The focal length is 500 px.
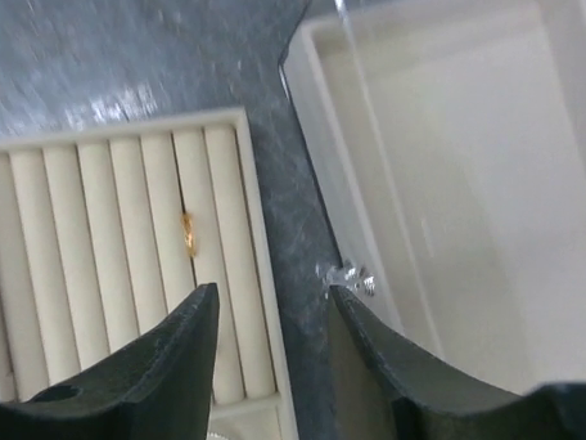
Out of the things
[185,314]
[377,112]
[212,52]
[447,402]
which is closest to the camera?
[447,402]

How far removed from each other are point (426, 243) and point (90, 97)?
0.598 feet

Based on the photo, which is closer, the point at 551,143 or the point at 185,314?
the point at 185,314

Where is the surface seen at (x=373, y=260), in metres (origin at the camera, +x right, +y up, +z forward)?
(0.033, -0.017, 0.210)

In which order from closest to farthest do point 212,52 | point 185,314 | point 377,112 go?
point 185,314 < point 377,112 < point 212,52

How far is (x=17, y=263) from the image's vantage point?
0.231 metres

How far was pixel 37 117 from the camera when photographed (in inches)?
9.75

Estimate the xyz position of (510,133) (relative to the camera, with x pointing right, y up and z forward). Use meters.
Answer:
(0.107, 0.042, 0.249)

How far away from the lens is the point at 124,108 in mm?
256

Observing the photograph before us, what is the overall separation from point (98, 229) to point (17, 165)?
4.7cm

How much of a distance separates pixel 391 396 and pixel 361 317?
0.045 meters

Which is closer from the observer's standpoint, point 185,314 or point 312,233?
point 185,314

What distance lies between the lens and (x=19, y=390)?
0.230 meters

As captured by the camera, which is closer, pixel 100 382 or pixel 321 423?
pixel 100 382

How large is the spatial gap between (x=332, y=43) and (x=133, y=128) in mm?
99

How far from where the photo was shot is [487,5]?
0.240m

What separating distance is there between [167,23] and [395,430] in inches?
9.72

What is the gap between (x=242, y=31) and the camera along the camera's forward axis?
26.8 cm

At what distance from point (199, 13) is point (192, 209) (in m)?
0.104

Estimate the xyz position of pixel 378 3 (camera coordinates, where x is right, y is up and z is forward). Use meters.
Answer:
(0.035, 0.088, 0.207)

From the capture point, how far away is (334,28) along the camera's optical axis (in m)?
0.211

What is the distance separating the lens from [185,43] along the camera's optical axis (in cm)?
26.2

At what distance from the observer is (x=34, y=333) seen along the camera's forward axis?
232 millimetres
